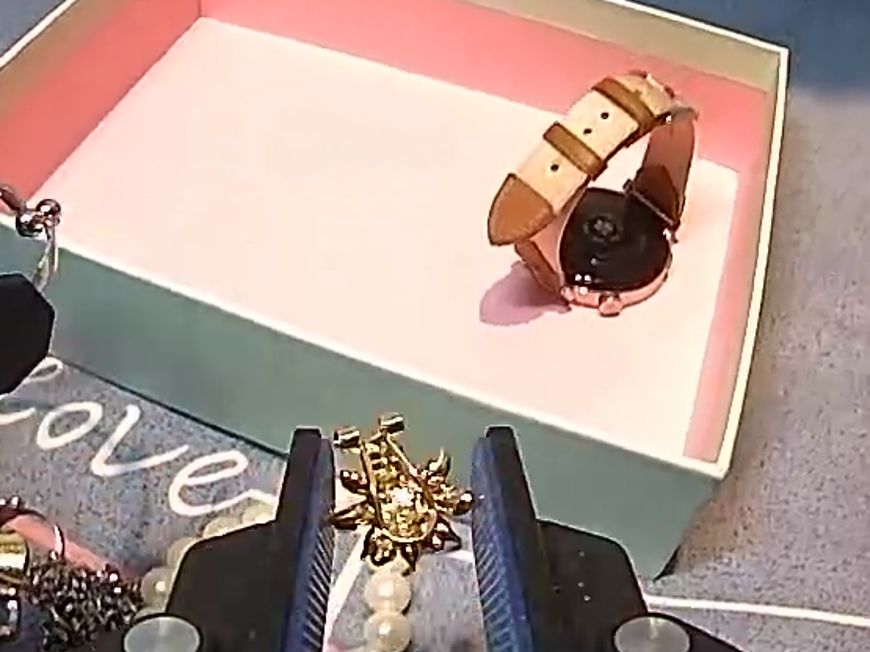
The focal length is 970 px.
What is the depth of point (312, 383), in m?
0.20
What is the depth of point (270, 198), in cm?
28.2
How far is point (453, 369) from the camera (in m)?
0.24
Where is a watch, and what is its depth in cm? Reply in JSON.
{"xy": [601, 246], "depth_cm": 26.1}
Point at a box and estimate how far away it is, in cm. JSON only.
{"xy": [270, 119], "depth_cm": 30.6}
